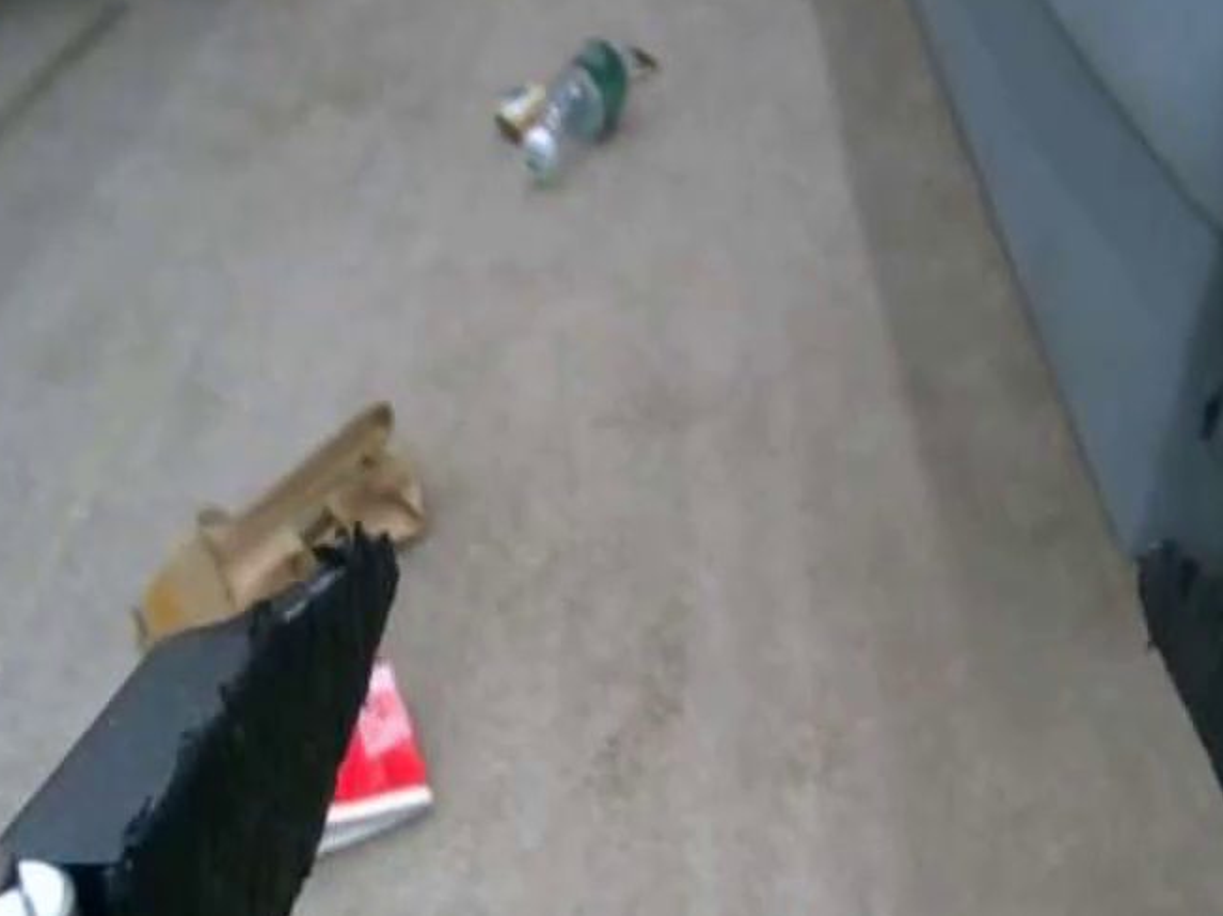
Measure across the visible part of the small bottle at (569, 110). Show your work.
Actual span ~ 7.4 cm
Opposite edges: (547, 97), (610, 134)
Apparent span = sqrt((610 - 547)**2 + (134 - 97)**2) = 73 px
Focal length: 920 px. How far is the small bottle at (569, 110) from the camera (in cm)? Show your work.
Depth = focal length * actual span / apparent span = 920 * 7.4 / 73 = 93.3 cm
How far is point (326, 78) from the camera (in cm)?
109.7
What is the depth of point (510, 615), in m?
0.575
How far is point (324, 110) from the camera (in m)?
1.039
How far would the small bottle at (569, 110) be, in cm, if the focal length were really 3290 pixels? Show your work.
Depth = focal length * actual span / apparent span = 3290 * 7.4 / 73 = 333.5 cm
